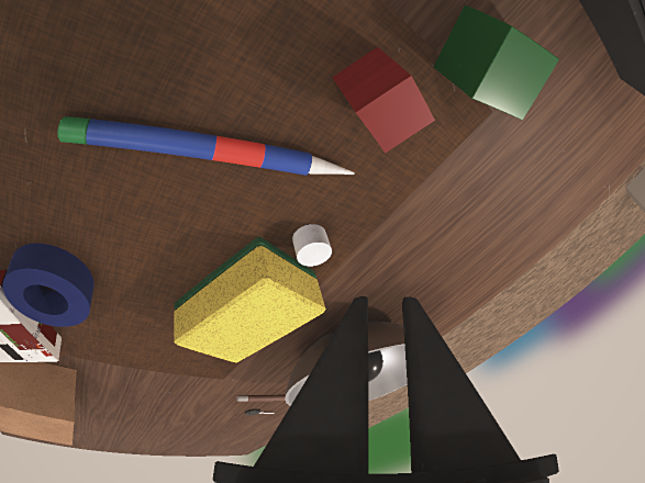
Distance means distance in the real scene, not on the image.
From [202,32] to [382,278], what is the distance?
21.3 centimetres

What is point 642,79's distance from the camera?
13.6cm

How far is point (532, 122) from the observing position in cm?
18.6

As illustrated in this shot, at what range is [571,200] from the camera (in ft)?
0.86

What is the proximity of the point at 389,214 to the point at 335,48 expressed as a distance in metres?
0.11

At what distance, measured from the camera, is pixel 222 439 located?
0.55 meters

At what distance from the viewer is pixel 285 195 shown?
18.7cm

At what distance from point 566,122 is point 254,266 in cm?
22.3

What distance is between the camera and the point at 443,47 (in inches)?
5.50

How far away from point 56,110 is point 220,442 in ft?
2.05

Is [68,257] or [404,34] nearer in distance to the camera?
[404,34]

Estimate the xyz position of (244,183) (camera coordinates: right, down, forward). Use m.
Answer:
(-0.040, -0.029, 0.175)

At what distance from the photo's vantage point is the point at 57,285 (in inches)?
6.50

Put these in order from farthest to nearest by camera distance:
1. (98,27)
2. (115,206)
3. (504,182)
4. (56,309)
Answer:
(504,182), (56,309), (115,206), (98,27)

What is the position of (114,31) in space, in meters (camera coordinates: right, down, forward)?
(-0.081, -0.080, 0.103)

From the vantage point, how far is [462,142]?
186mm

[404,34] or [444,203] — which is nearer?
[404,34]
